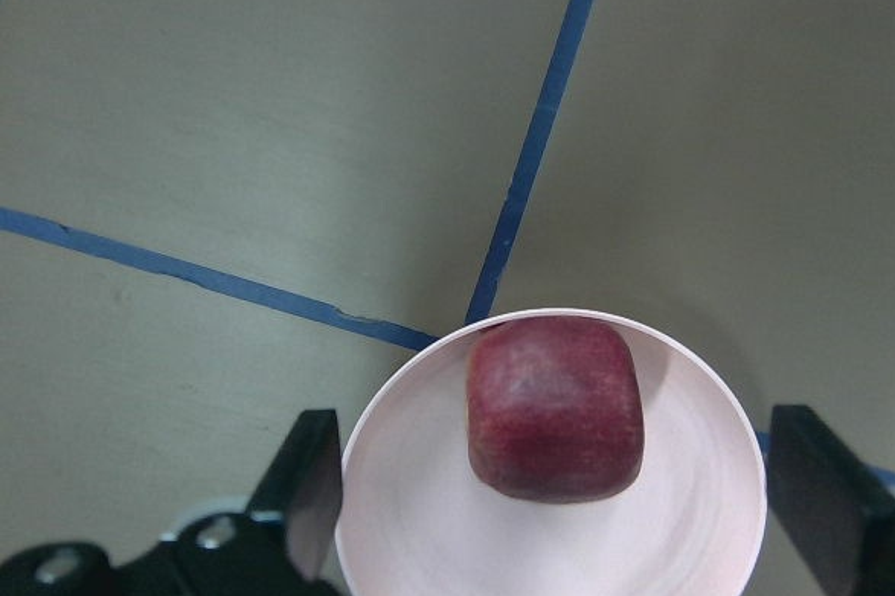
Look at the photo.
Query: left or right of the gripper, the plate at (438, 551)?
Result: I'd say left.
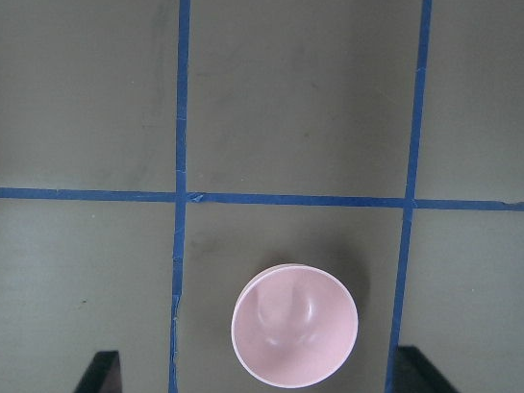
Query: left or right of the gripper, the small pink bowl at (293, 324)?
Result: I'd say right.
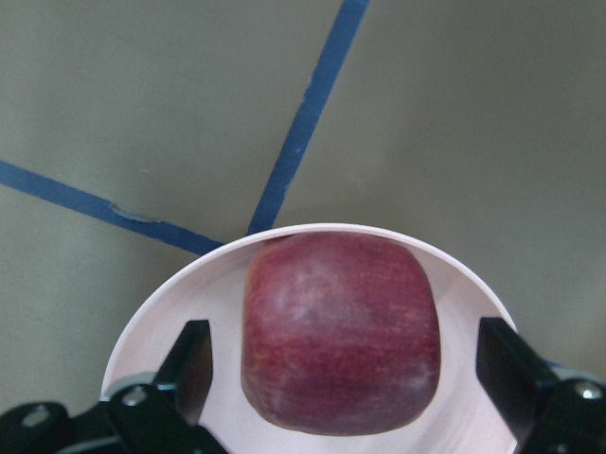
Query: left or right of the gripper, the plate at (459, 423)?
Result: I'd say right.
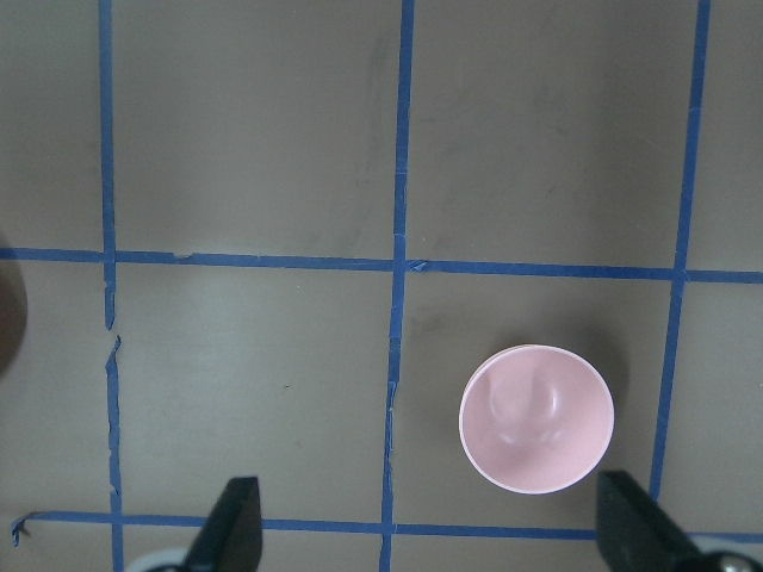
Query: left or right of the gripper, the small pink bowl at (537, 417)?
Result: I'd say right.
